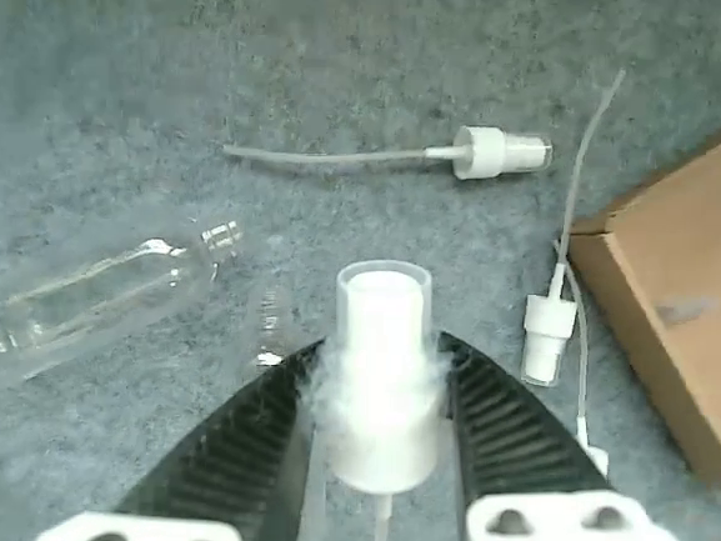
Checking: how far is the point at (372, 170) from my camera right now (cm)?

26.5 centimetres

What's the camera's distance to the point at (639, 450) (cm)?

29.3 centimetres

quick check: the point at (130, 80) or the point at (594, 362) closer to cam?

the point at (130, 80)

depth of the point at (475, 84)
Measure in cm.

26.9 centimetres

What depth would a depth sensor at the camera report for the point at (535, 316) (cm)?

26.4 centimetres

